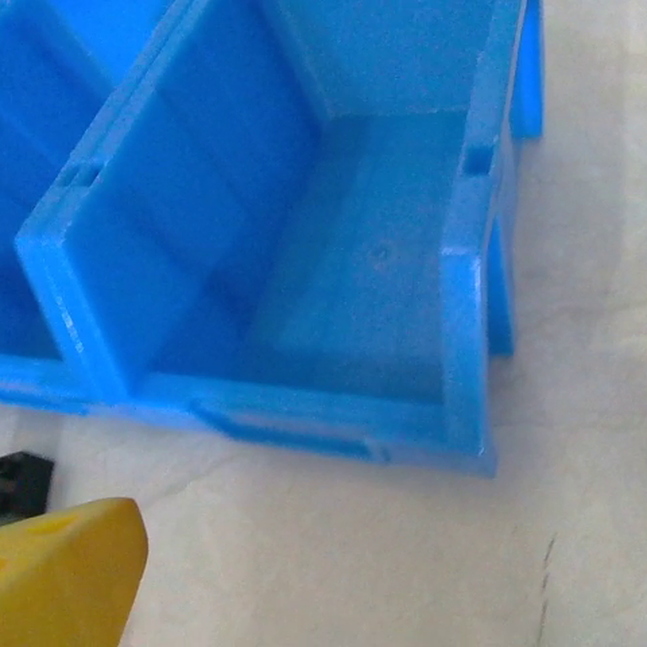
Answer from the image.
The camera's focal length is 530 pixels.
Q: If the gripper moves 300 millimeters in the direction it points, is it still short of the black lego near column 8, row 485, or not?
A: nope
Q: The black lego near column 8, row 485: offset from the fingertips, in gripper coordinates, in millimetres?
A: 186 to the left, then 104 down, then 119 forward
